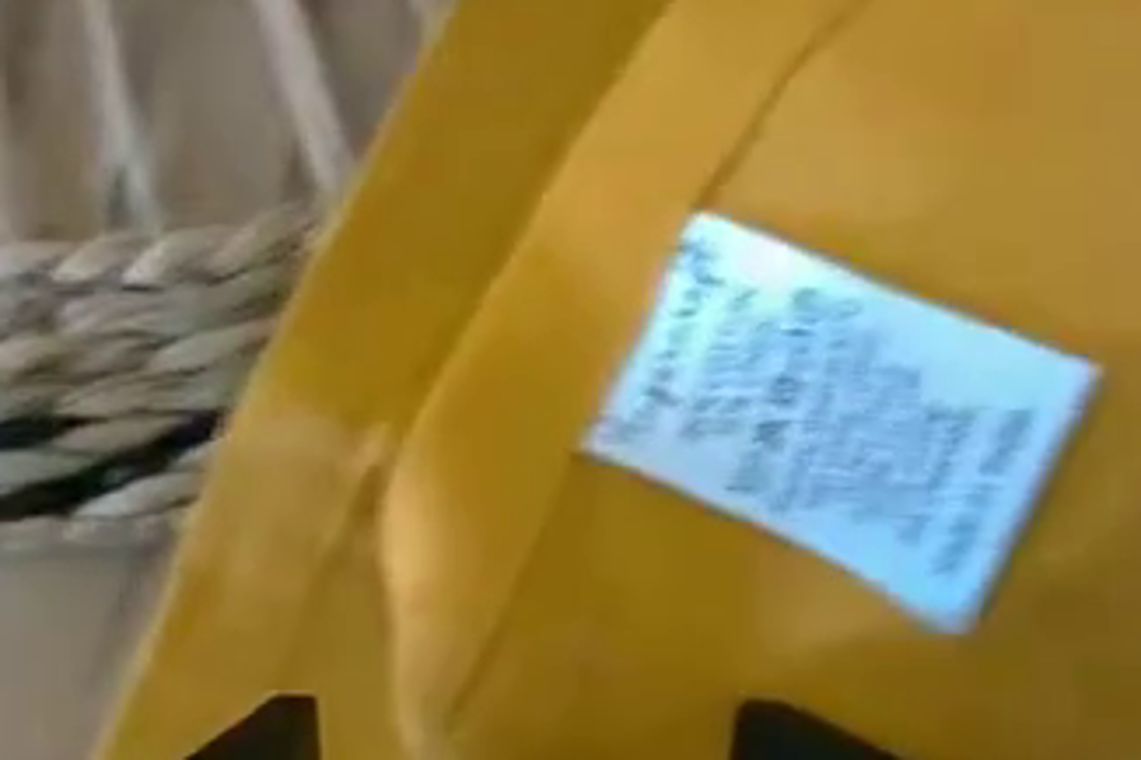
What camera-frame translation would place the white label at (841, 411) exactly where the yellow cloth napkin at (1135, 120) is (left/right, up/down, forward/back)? 2.2 centimeters right, then 2.2 centimeters up, then 0.6 centimeters back
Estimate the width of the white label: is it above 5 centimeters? No
